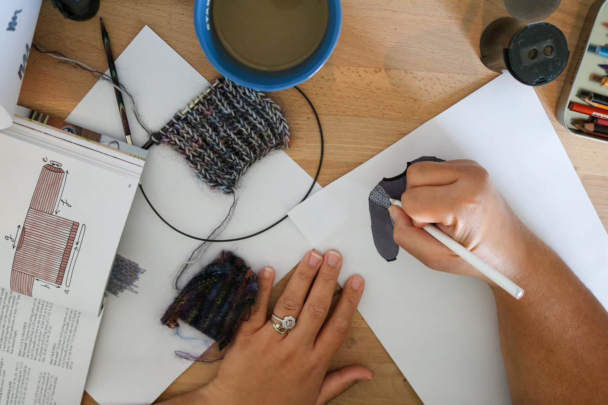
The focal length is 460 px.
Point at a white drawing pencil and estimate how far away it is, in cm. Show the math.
Position in the image: (473, 260)
Edges: (391, 199), (521, 296)
Apparent span = sqrt((521 - 391)**2 + (296 - 199)**2) = 162 px
True span ~ 11.7 cm
Depth = focal length * true span / apparent span = 460 * 11.7 / 162 = 33.2 cm
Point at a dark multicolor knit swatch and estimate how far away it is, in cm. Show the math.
Position in the image: (225, 132)
Edges: (157, 143), (284, 117)
Apparent span = sqrt((284 - 157)**2 + (143 - 117)**2) = 130 px
True span ~ 11.7 cm
Depth = focal length * true span / apparent span = 460 * 11.7 / 130 = 41.4 cm
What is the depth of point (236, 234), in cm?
42.2
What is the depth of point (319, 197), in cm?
42.1
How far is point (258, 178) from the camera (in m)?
0.420
